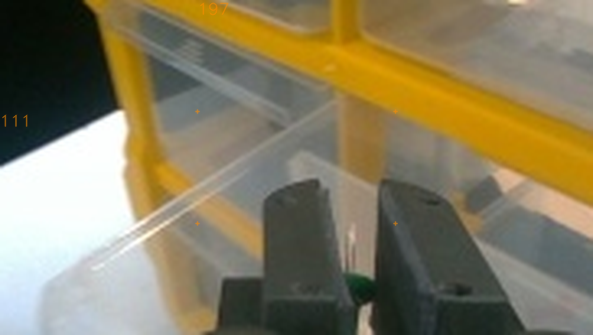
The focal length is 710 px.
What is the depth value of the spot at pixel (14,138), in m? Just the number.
1.211
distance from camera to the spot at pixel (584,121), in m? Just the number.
0.153
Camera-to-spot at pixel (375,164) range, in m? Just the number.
0.209
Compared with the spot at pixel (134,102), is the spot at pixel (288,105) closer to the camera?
yes
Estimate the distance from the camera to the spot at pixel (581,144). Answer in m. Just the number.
0.149
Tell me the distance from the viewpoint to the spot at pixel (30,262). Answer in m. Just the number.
0.453
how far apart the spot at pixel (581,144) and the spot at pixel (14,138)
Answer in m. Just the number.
1.194
